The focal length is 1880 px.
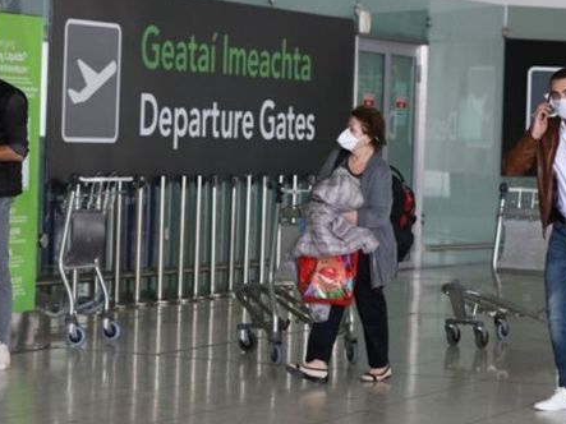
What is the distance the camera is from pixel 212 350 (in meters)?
12.1

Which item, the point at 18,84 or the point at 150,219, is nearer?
the point at 18,84

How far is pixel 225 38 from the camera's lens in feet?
52.2

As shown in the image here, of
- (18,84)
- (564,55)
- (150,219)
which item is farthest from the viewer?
(564,55)

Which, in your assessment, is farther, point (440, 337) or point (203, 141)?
point (203, 141)

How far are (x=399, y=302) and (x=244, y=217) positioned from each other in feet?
5.18

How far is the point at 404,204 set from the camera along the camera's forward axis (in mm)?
11073

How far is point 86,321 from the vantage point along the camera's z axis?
44.0 ft

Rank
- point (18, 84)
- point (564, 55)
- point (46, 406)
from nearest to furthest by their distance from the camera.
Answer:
point (46, 406) < point (18, 84) < point (564, 55)

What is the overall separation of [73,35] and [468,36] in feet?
24.8

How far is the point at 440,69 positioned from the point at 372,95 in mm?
1441

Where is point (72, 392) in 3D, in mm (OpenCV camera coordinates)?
(-1102, 945, 9837)

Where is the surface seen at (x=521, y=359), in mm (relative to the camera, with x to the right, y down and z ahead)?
(1523, 941, 12038)

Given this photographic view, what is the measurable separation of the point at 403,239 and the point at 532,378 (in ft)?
3.66

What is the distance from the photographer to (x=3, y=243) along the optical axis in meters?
10.7

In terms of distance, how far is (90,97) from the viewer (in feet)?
46.0

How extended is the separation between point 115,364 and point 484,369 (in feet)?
7.33

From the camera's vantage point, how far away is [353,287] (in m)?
10.5

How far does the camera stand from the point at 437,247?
2004 cm

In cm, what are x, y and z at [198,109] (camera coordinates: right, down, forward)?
(-70, -85, 1557)

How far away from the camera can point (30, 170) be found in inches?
471

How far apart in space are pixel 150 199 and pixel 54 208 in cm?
161

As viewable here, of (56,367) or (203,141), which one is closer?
(56,367)
